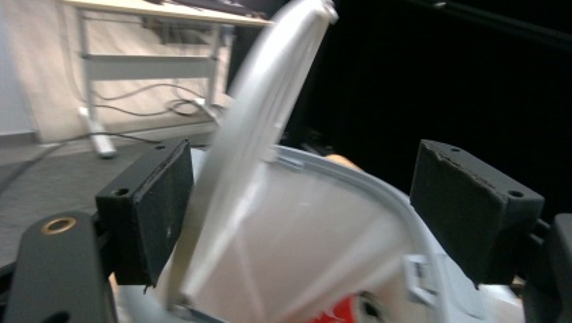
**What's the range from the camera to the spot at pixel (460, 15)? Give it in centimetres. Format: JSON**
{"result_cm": 109}

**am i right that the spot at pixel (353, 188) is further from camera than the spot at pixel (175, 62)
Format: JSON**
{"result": false}

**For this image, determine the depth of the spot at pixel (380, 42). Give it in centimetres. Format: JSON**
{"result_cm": 135}

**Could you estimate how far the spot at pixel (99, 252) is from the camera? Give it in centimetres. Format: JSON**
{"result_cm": 6}

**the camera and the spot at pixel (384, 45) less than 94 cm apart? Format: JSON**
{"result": false}

